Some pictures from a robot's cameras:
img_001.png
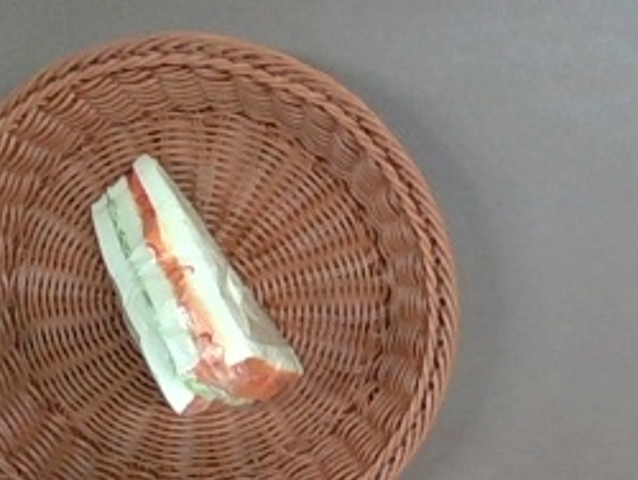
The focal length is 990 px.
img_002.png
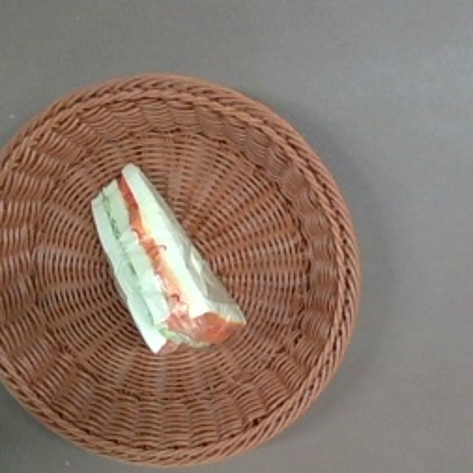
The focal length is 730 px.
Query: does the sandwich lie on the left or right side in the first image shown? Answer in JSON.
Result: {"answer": "left"}
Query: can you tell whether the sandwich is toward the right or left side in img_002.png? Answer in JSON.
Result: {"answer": "left"}
